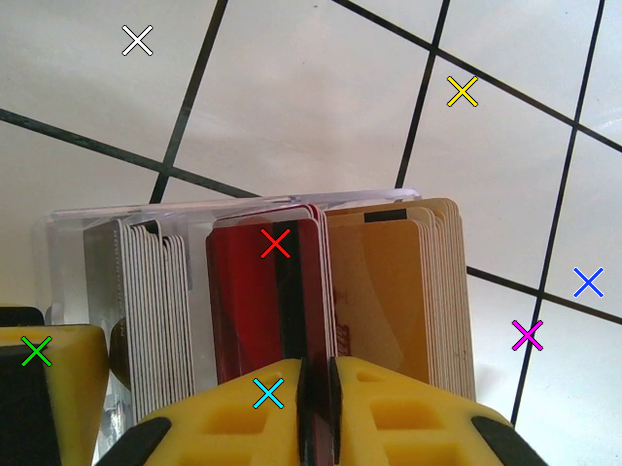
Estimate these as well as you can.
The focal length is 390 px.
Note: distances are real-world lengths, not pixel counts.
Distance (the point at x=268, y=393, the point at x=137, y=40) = 6 inches
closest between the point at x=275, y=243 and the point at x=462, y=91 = The point at x=275, y=243
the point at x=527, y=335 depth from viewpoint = 8 inches
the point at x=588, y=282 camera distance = 9 inches
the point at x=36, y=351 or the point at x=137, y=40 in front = The point at x=36, y=351
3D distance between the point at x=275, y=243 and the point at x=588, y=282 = 8 inches
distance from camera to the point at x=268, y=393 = 3 inches
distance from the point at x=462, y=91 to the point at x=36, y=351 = 8 inches
